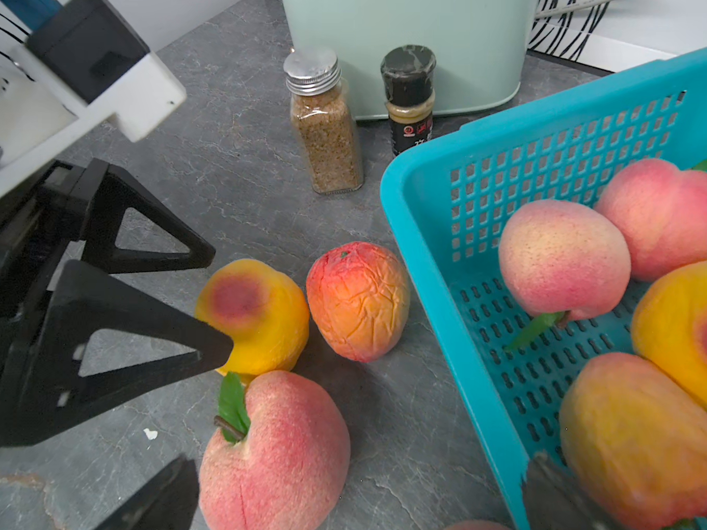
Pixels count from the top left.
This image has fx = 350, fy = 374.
(1) If the gripper visits the green leaf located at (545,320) and then comes home, is the outward part of the trip rightward as seen from the wrist camera? Answer in JSON.
Solution: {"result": "yes"}
(2) If the image were flipped top to bottom before planning, on which side, left or right, would the green leaf appear? Answer in JSON.
Solution: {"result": "right"}
